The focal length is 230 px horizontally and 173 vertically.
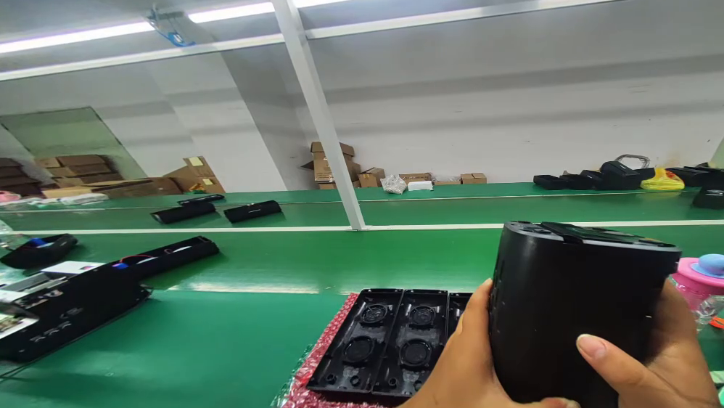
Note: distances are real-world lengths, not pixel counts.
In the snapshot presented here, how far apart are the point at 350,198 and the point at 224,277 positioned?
19.55 inches

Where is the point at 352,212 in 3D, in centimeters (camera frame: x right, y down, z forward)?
(-2.9, 4.4, 93.5)

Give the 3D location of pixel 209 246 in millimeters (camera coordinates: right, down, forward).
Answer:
(-528, 213, 1039)

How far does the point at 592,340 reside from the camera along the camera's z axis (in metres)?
0.085

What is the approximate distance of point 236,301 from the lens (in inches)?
26.35

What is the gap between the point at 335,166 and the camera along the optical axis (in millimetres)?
849

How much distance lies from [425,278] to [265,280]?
18.43 inches

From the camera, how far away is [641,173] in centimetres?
82.9

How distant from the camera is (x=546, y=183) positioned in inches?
44.02

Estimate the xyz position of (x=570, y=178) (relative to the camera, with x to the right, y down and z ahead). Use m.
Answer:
(1.180, -0.211, 1.054)

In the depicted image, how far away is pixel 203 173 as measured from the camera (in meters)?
5.167

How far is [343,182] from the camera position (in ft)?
2.892

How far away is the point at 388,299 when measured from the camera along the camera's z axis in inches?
19.26

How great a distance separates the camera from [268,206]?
1511mm

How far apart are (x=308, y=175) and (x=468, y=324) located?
4026 millimetres

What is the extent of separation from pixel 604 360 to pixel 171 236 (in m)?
1.295
